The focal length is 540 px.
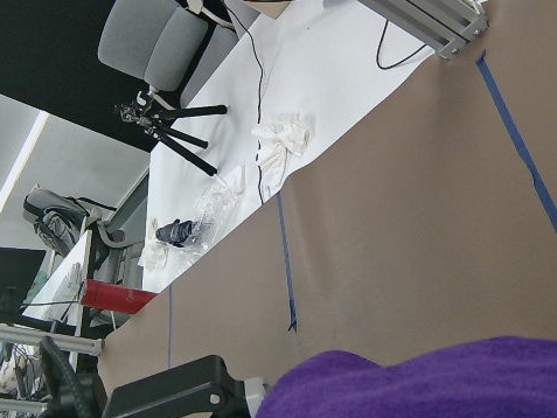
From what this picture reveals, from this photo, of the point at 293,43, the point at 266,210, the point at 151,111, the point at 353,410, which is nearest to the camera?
the point at 353,410

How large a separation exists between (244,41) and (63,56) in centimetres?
172.7

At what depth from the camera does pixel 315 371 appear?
20.9 centimetres

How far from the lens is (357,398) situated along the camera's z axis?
0.168 m

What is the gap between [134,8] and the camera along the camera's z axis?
8.120ft

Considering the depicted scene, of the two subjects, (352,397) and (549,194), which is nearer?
(352,397)

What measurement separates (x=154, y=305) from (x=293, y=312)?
529mm

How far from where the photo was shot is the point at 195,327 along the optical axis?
105.1cm

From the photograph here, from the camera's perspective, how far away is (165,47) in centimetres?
256.7

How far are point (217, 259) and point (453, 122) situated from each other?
1.819 ft

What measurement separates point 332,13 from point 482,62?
57.2cm

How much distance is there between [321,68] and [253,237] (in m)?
0.403

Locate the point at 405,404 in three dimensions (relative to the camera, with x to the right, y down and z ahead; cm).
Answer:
(3.7, 5.7, 16.3)

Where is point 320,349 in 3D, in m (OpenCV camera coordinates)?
(0.057, 0.191, 0.747)

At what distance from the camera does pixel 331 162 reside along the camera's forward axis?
32.88 inches

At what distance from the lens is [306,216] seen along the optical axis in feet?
2.799

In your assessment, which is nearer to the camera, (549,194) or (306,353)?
(549,194)

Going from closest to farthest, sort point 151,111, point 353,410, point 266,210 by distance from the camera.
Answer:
1. point 353,410
2. point 266,210
3. point 151,111

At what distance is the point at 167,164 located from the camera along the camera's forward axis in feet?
5.534

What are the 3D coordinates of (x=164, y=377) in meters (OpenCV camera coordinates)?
(-0.059, 0.087, 0.280)

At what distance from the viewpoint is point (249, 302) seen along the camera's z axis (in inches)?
36.22

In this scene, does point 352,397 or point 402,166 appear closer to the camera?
point 352,397

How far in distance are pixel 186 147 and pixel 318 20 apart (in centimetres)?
55.2
